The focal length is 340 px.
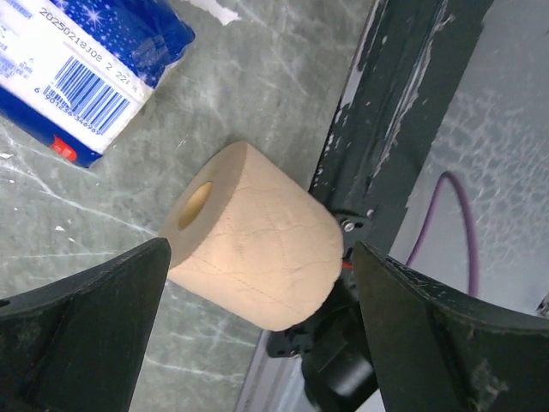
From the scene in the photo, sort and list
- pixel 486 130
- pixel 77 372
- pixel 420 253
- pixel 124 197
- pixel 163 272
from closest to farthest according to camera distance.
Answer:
pixel 77 372
pixel 163 272
pixel 124 197
pixel 486 130
pixel 420 253

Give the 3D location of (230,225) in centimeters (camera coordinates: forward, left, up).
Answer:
(20.2, 2.6, -1.0)

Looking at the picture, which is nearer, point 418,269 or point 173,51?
point 173,51

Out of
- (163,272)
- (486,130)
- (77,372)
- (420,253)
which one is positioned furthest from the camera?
(420,253)

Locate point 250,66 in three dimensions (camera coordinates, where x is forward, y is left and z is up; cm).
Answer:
(26.6, 1.9, 11.3)

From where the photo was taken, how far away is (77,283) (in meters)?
0.093

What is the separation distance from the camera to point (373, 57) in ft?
0.960

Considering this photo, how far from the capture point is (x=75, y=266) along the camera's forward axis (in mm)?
293

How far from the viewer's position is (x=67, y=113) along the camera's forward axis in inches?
5.98

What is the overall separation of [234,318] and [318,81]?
0.263m

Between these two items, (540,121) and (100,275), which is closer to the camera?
(100,275)

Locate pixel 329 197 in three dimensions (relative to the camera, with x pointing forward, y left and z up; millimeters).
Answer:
(341, -57, 11)

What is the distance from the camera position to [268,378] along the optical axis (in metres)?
0.436

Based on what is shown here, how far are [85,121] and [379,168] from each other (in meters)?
0.269

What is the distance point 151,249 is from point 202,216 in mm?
87

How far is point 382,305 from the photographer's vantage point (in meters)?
0.111

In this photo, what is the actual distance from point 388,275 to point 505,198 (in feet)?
1.353

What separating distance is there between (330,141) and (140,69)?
20.0 centimetres

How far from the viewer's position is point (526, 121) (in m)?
0.378

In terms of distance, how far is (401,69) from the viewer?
304 millimetres

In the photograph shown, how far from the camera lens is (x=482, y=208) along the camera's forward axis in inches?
16.50

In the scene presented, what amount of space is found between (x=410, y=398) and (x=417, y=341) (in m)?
0.019

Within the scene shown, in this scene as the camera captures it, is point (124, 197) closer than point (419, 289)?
No
